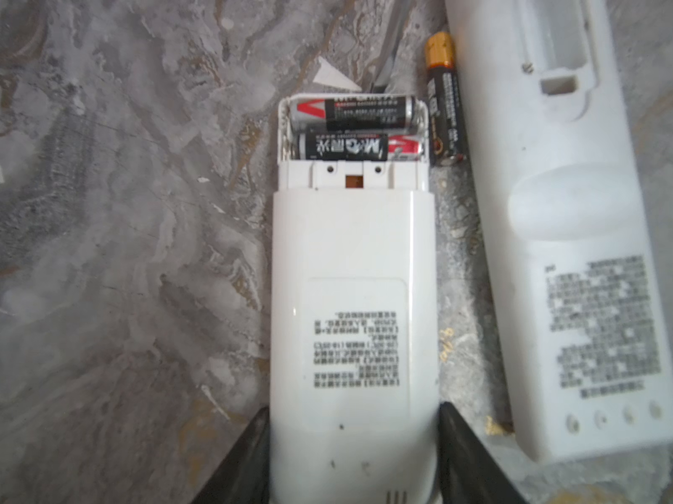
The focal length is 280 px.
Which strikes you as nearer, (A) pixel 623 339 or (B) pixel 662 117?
(A) pixel 623 339

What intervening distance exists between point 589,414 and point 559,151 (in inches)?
2.96

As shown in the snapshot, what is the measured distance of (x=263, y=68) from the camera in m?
0.113

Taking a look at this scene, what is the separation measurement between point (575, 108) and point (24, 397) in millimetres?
208

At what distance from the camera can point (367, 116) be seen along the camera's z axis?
97 millimetres

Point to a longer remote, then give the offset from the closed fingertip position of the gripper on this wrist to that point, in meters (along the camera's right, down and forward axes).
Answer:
(571, 227), offset (0.067, -0.061, -0.010)

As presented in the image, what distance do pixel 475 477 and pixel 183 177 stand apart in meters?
0.126

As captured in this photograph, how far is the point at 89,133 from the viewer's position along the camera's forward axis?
11.4cm

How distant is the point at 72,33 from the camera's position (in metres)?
0.119

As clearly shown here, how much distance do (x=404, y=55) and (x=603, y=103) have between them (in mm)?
69

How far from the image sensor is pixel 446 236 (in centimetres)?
10.4

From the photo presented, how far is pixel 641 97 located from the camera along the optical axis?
0.105 metres

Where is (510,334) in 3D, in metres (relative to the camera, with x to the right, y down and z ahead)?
(0.057, 0.025, 0.088)

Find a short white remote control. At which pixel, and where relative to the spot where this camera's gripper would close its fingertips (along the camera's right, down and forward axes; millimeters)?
[352, 284], offset (0, -44, -6)

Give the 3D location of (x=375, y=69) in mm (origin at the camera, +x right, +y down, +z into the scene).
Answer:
(16, -66, 111)

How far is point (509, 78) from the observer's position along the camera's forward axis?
89 mm

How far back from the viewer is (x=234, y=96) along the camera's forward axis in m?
0.113

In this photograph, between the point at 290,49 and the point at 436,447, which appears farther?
the point at 290,49
